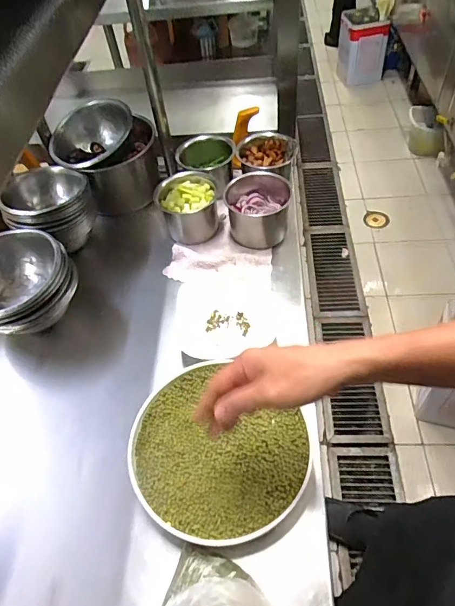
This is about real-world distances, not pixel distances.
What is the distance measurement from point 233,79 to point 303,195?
42.15 inches

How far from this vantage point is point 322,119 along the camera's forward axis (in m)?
2.572

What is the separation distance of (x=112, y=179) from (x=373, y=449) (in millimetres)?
1142

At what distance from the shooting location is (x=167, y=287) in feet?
2.482

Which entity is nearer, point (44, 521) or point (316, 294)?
point (44, 521)

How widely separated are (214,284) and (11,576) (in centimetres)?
49.0

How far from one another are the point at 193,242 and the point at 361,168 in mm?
1765

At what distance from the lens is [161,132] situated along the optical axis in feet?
2.799

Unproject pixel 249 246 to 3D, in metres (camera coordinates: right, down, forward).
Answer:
(0.041, -0.104, 0.786)

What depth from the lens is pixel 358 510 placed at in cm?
122.9

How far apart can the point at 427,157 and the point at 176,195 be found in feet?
6.363

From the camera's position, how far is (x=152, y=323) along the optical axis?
72.7 cm

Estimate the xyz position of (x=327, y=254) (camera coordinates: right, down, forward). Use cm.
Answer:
(45.1, -22.0, 192.2)

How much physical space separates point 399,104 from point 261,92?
177.1 cm

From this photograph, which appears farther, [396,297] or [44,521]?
[396,297]

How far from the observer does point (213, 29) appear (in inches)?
77.59

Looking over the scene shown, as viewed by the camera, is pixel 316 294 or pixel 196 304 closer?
pixel 196 304

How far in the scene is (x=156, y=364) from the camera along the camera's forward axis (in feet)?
2.262

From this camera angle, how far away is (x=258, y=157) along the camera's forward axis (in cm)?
87.1

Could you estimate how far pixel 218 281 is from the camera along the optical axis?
74.3 centimetres

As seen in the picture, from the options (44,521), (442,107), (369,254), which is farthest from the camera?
(442,107)

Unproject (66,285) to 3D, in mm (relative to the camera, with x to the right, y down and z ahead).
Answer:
(-255, -28, 675)

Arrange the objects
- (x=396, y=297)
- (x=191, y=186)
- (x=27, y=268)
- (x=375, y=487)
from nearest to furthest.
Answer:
(x=27, y=268) < (x=191, y=186) < (x=375, y=487) < (x=396, y=297)
